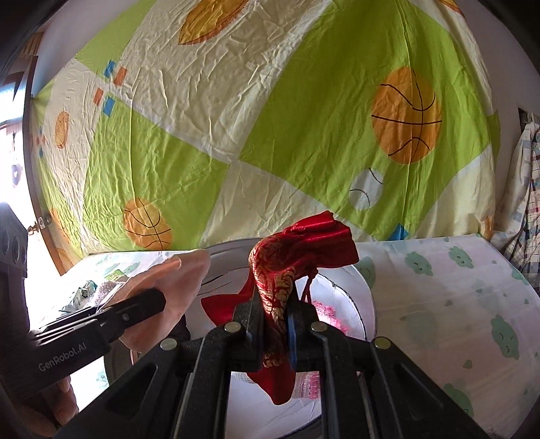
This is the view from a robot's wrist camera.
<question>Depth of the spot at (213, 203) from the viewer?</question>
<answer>Looks like 0.37 m.</answer>
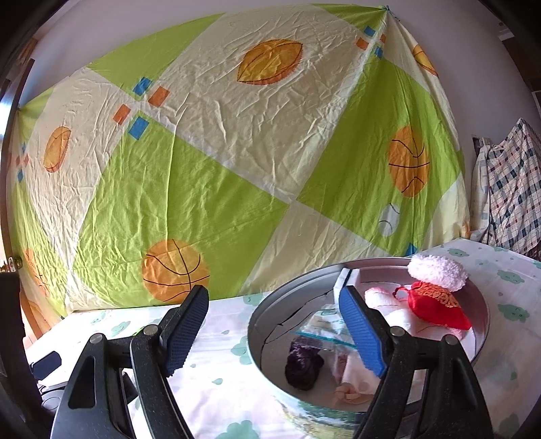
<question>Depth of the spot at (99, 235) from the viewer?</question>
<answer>Looks like 0.33 m.</answer>
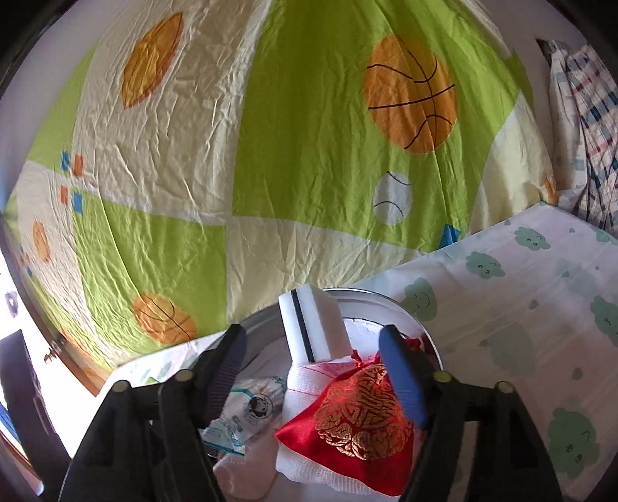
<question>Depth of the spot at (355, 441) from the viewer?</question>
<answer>Looks like 0.10 m.</answer>
